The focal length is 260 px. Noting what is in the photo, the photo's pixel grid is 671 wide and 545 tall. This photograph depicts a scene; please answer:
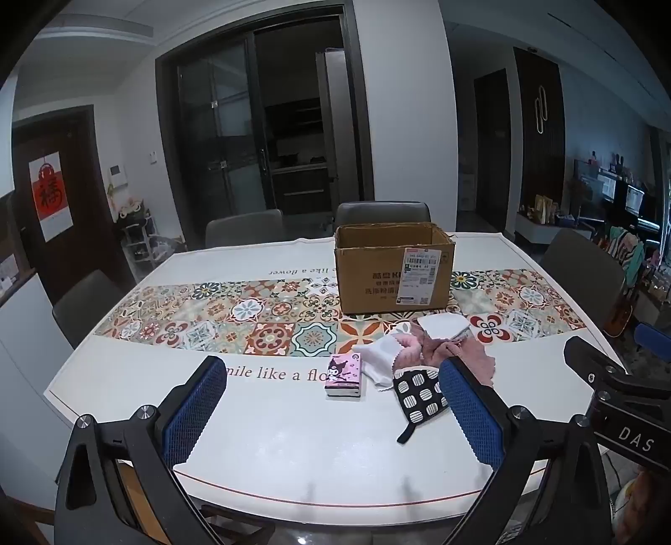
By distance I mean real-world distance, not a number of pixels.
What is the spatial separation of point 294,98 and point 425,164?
2.631 meters

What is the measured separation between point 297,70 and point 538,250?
3.791m

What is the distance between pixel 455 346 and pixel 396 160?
1457mm

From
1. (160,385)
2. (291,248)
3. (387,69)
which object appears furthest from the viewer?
(387,69)

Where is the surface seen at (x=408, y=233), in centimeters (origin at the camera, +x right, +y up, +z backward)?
(18.0, 12.3, -58.5)

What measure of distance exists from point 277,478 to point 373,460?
0.424 ft

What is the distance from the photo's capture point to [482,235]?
855mm

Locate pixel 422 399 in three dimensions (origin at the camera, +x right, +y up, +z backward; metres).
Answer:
(0.125, -0.159, -0.320)

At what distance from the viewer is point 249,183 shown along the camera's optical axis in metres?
1.775

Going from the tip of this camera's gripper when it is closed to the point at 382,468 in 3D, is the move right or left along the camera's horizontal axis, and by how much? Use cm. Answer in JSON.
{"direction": "right", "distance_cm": 6.5}

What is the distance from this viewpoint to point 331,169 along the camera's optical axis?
5.927 ft

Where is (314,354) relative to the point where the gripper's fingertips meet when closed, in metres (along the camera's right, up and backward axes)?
(-0.033, -0.092, -0.331)

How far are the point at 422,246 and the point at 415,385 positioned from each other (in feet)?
0.818

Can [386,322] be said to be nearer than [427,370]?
No

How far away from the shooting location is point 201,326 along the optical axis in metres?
0.561

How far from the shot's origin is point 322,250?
34.08 inches

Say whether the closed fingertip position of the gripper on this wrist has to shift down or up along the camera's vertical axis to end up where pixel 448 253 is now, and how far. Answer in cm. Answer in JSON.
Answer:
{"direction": "up", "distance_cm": 9.5}

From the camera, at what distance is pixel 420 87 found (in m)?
1.197

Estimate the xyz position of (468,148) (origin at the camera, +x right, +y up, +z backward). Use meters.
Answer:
(2.005, 2.017, -3.037)

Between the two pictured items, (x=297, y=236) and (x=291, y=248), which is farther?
(x=297, y=236)

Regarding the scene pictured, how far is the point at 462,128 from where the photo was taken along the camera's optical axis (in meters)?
2.906

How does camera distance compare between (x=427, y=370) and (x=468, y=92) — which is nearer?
(x=427, y=370)

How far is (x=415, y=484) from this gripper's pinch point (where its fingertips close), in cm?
25.9

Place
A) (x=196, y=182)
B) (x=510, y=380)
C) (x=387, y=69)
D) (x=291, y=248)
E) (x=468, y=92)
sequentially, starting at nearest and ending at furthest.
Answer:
(x=510, y=380)
(x=291, y=248)
(x=387, y=69)
(x=196, y=182)
(x=468, y=92)

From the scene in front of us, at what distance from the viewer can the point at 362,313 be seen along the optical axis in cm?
54.0

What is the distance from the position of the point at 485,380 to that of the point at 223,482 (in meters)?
0.415

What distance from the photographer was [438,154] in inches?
56.06
